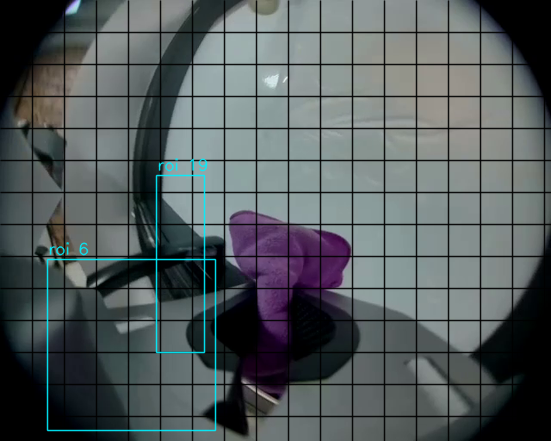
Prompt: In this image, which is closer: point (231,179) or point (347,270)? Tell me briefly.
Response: Point (347,270) is the nearer one.

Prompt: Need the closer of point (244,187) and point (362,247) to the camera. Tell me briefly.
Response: point (362,247)

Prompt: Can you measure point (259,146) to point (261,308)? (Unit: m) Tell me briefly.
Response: Around 0.174 m, point to point.

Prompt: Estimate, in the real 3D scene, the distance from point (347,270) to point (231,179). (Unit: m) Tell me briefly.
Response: Estimated: 0.195 m.

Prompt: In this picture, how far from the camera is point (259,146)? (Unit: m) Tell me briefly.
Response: I'd estimate 0.157 m.

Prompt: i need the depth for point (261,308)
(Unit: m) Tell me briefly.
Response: Somewhere near 0.076 m.

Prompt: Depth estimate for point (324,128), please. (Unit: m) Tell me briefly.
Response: Maybe 0.112 m.

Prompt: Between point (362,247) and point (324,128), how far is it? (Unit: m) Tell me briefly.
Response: They're about 0.124 m apart.

